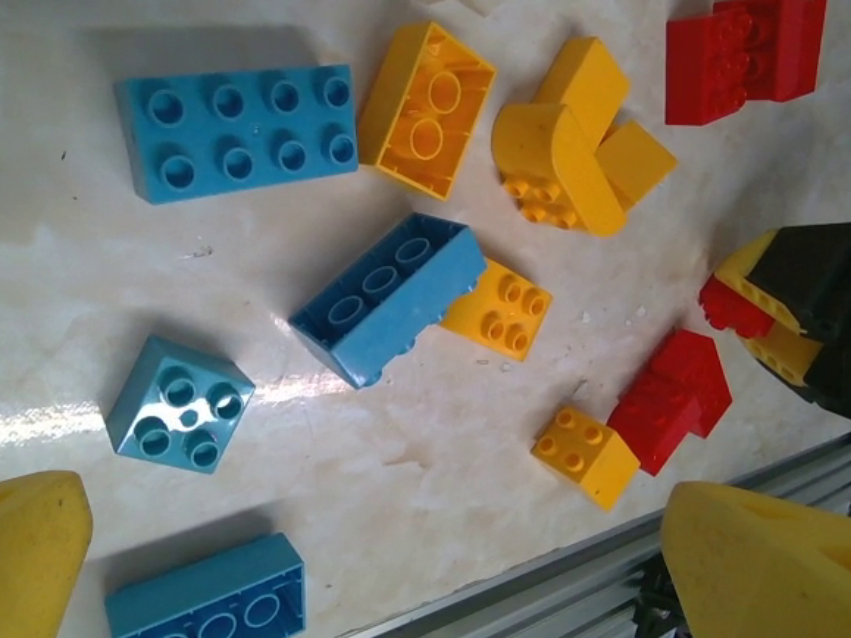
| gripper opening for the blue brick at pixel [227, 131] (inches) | 1.2 |
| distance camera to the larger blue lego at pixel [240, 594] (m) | 0.199 |
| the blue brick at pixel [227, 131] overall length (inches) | 2.5 |
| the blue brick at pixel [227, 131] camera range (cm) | 15.6 |
